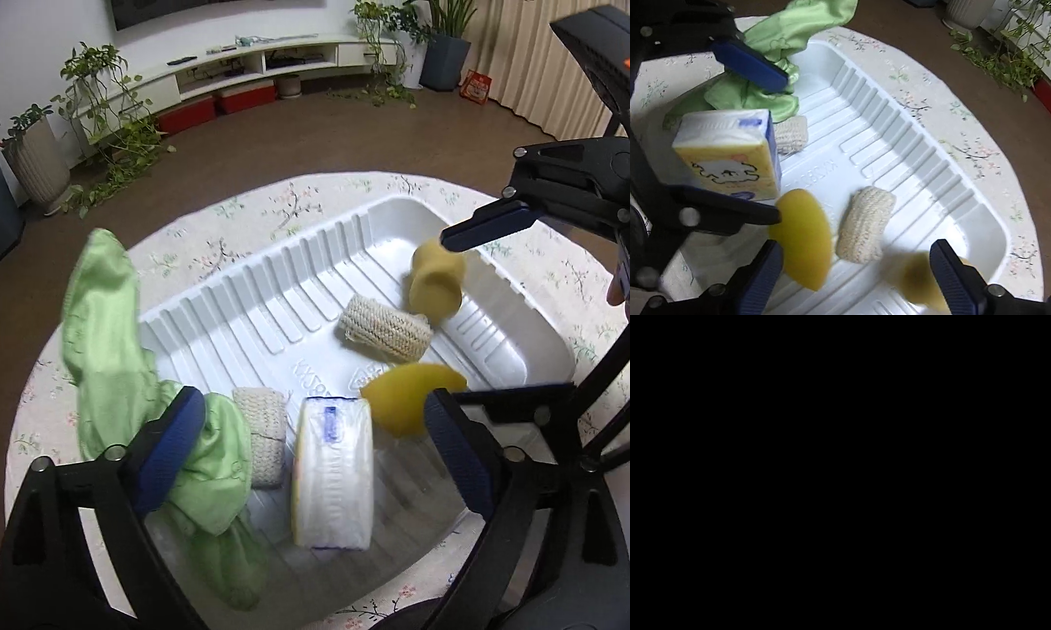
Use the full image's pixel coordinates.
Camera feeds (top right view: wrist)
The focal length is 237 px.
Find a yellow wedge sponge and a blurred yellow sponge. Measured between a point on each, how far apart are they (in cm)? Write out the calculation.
Yellow wedge sponge: at (803, 236), depth ≈ 13.1 cm
Blurred yellow sponge: at (916, 279), depth ≈ 13.5 cm
Difference across the image ≈ 7.4 cm
Depth difference = 13.5 − 13.1 = 0.4 cm
Straight-line distance = √(difference across the image² + depth difference²) = √(7.4² + 0.4²) = 7.4 cm
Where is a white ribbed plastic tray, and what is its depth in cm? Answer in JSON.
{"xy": [931, 160], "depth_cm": 18.5}
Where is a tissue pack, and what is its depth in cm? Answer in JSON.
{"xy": [731, 154], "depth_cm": 10.5}
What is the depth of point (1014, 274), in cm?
17.6
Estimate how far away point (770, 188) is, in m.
0.145
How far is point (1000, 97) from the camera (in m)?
1.063
